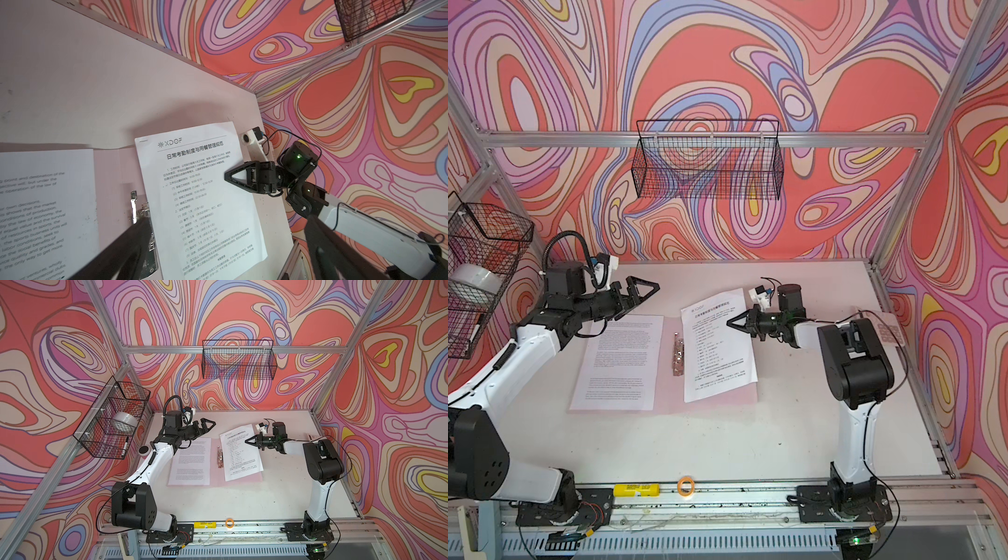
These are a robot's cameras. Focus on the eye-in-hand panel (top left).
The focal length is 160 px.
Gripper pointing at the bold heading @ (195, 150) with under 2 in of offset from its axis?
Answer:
No.
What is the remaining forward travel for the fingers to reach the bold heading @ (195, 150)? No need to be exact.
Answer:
21 cm.
